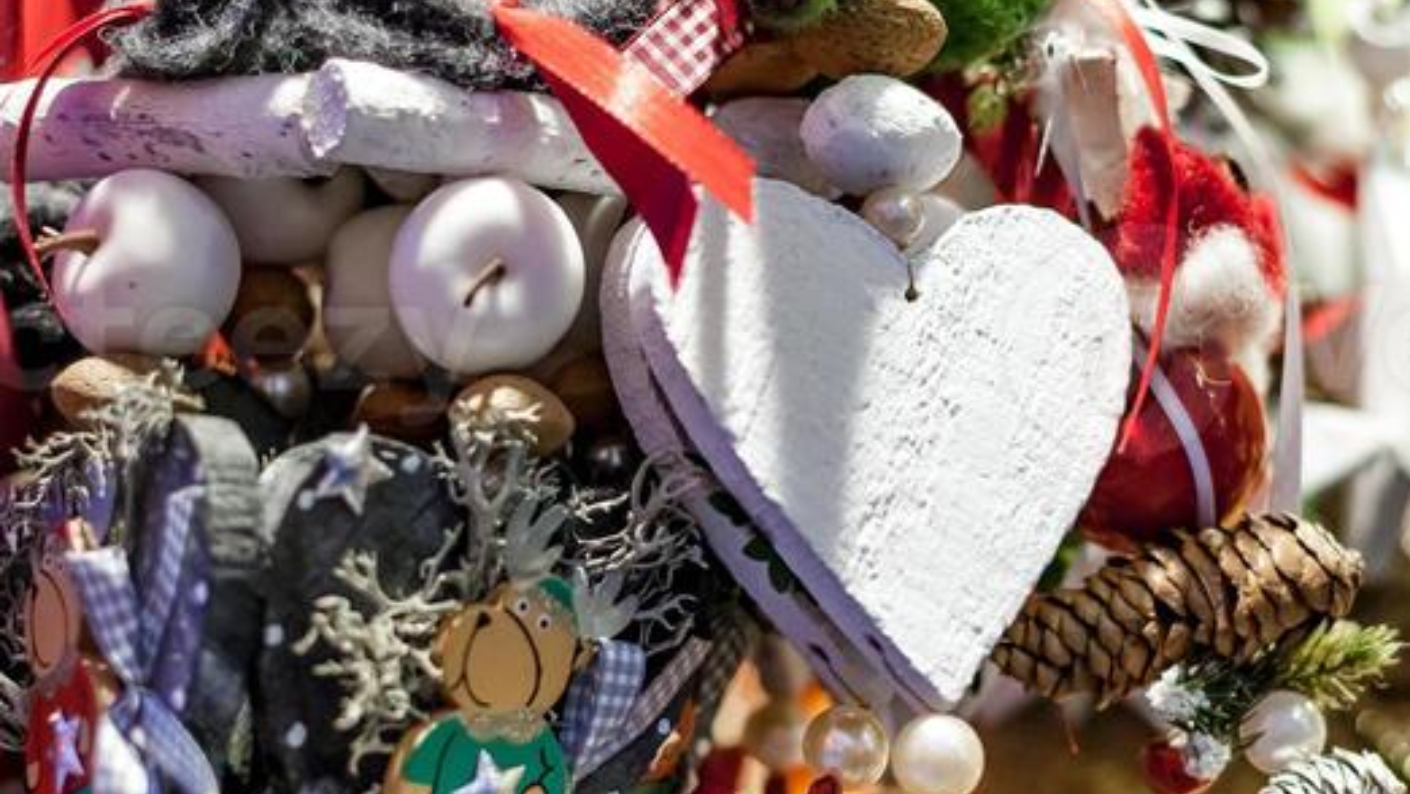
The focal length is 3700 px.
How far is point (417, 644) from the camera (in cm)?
64.2
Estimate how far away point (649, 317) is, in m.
0.65
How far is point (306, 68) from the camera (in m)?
0.66
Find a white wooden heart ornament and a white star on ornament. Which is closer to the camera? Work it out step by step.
White wooden heart ornament: at (890, 409), depth ≈ 67.0 cm
White star on ornament: at (1408, 365), depth ≈ 81.6 cm
Comparison: 67.0 < 81.6
Answer: white wooden heart ornament
